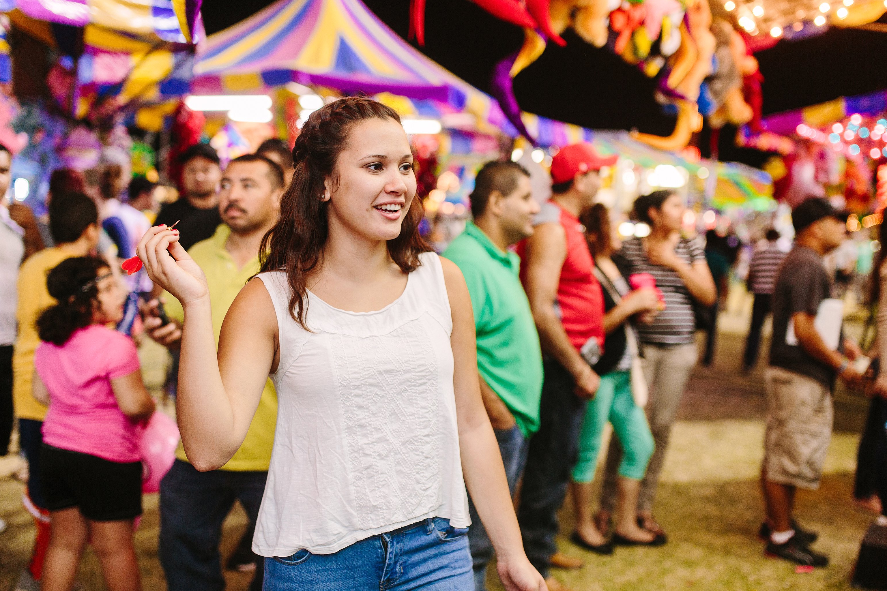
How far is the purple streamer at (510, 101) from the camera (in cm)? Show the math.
Edge pixels: (515, 51), (536, 146)
Real size ≈ 38.2 cm
Size in the image = √((536 - 515)² + (146 - 51)²) = 97 px
Focal length ≈ 660 px
Distance = focal length × real size / size in the image = 660 × 38.2 / 97 = 259.9 cm
